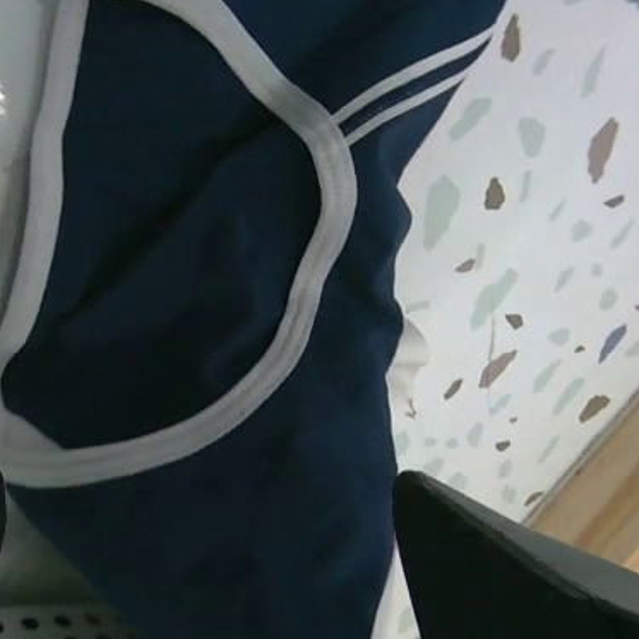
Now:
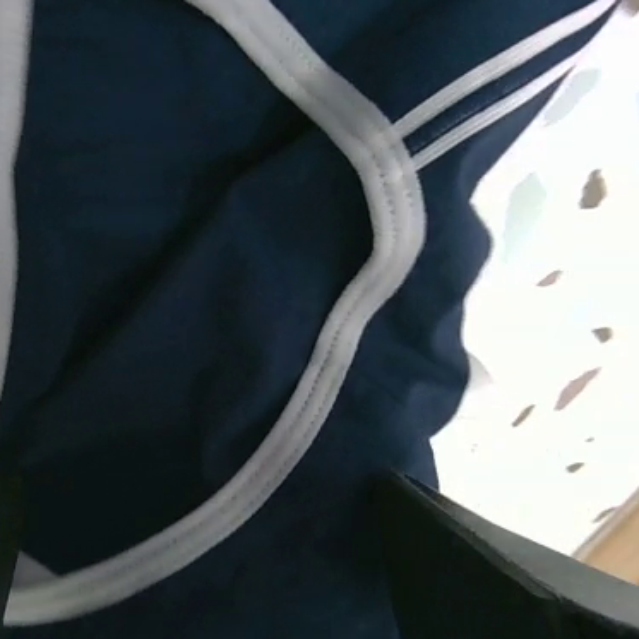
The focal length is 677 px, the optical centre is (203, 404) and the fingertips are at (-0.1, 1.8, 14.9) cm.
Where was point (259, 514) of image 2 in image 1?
[249, 420]
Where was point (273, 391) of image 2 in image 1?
[259, 326]
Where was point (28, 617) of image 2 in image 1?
[47, 481]
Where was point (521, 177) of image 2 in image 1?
[436, 177]
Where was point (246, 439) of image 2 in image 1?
[240, 361]
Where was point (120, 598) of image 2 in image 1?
[133, 472]
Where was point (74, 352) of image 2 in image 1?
[95, 281]
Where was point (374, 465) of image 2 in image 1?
[340, 391]
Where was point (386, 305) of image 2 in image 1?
[337, 261]
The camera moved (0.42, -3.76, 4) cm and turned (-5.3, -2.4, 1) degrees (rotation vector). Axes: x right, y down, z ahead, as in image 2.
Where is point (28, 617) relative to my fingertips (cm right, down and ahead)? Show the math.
Match in image 1: (47, 481)
Lens distortion: small
Without the rotation = (47, 481) rotated by (5.3, 2.4, -1) degrees = (78, 420)
Parallax in y = 420 - 617 = -197 px
Pixels from centre = 420 - 404 = 16 px
Depth = (focal length * move down - pixels from centre * move ahead) / parallax = (677 * (-3.76) - 16 * 4) / (-197) = (-2545.52 - 64) / (-197) = -2609.52 / (-197) = 13.2 cm
Right of the camera = (x - centre x) * depth / focal length = (28 - 203) * 13.2 / 677 = -3.4 cm
Down from the camera = (y - centre y) * depth / focal length = (617 - 404) * 13.2 / 677 = 4.2 cm
From the fingertips = (right, down, depth) - fingertips = (-3.4, 4.2, 13.2) - (-0.1, 1.8, 14.9) = (-3.3, 2.4, -1.7) cm
Would the fingertips close on that exact spot? maybe
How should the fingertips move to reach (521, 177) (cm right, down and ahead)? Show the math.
Match in image 1: (436, 177)
Lens distortion: small
Without the rotation = (436, 177) rotated by (5.3, 2.4, -1) degrees = (473, 96)
Parallax in y = 96 - 177 = -81 px
Pixels from centre = 96 - 404 = -308 px
Depth = (focal length * move down - pixels from centre * move ahead) / parallax = (677 * (-3.76) - (-308) * 4) / (-81) = (-2545.52 - (-1232)) / (-81) = -1313.52 / (-81) = 16.2 cm
Right of the camera = (x - centre x) * depth / focal length = (521 - 203) * 16.2 / 677 = 7.6 cm
Down from the camera = (y - centre y) * depth / focal length = (177 - 404) * 16.2 / 677 = -5.4 cm
From the fingertips = (right, down, depth) - fingertips = (7.6, -5.4, 16.2) - (-0.1, 1.8, 14.9) = (7.7, -7.2, 1.3) cm
Would the fingertips close on that exact spot? no
